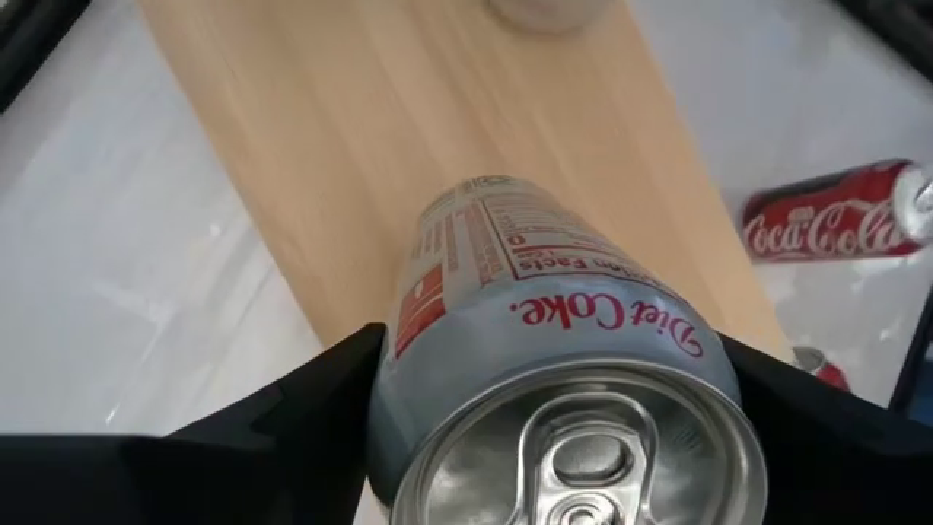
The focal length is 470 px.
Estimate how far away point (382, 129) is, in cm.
19.6
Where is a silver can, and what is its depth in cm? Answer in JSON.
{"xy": [556, 414], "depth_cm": 7.2}
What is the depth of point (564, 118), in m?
0.215
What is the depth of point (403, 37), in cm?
20.0
